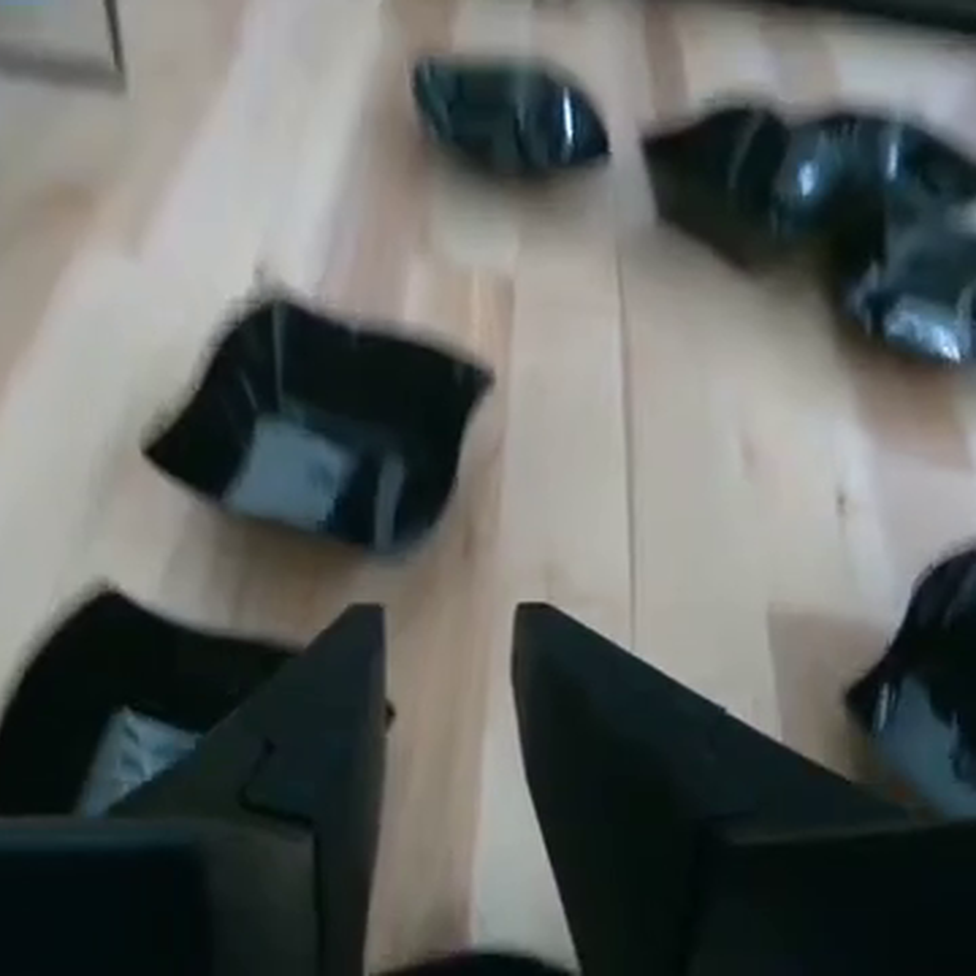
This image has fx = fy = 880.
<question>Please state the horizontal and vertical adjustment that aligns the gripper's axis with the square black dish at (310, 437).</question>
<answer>1.3 inches left, 1.2 inches down</answer>
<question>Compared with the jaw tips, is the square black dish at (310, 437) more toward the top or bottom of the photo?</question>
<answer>top</answer>
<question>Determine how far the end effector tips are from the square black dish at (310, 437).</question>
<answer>8.0 inches</answer>
